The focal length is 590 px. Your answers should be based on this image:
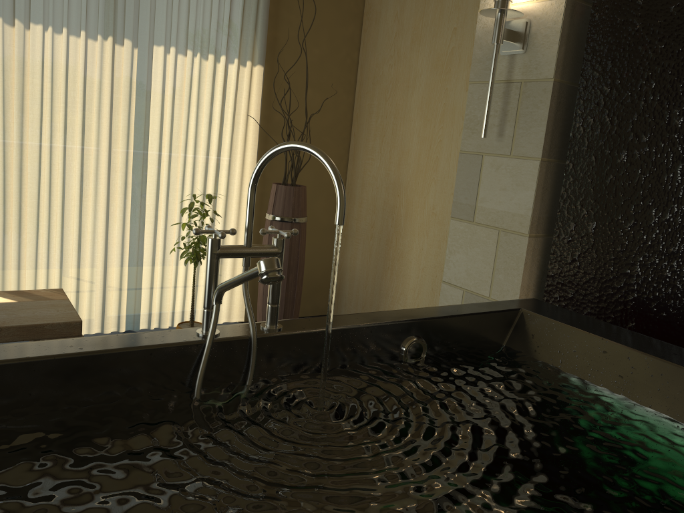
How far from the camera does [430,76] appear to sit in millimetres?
3373

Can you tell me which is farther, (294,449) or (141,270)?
(141,270)

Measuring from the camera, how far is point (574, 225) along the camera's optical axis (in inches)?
88.8

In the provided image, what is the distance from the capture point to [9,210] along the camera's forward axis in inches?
117

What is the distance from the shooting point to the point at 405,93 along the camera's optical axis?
3.56m

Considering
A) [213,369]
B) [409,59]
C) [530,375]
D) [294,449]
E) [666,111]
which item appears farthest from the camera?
[409,59]

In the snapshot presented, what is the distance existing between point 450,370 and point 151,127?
7.79ft

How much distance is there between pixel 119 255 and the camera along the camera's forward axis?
10.9 ft

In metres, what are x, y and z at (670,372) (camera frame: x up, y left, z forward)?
(-0.32, -0.84, 1.51)

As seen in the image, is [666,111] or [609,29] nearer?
[666,111]

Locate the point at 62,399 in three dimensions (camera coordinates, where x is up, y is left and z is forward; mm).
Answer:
(-303, 557, 1179)

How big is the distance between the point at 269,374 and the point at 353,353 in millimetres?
246

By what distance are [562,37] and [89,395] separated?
2062mm

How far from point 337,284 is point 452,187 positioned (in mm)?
1301

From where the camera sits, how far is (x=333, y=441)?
3.84 feet

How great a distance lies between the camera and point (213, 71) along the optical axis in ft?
11.2

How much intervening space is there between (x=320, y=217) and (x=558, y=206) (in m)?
1.89

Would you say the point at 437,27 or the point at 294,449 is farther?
the point at 437,27

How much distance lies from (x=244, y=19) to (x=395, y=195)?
1361mm

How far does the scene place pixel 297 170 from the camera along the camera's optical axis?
3.08 meters

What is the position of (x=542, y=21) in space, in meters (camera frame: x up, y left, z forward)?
(0.90, -0.80, 2.35)

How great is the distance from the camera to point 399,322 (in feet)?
5.36

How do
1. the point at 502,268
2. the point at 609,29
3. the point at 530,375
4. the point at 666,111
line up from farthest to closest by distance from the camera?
the point at 502,268 → the point at 609,29 → the point at 666,111 → the point at 530,375
